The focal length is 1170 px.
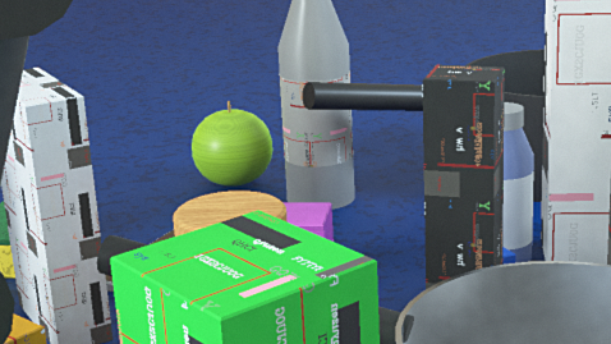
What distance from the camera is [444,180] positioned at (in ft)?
2.323

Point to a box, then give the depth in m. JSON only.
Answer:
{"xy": [463, 169], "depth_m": 0.702}

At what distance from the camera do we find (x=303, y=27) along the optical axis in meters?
0.963

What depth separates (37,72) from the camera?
0.803 metres

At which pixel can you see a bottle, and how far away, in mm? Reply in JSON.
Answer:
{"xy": [304, 63], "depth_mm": 966}

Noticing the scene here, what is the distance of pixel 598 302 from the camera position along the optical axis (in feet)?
2.124

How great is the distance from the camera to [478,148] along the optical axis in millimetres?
694

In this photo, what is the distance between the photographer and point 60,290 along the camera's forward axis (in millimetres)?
768

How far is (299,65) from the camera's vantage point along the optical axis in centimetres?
96.8
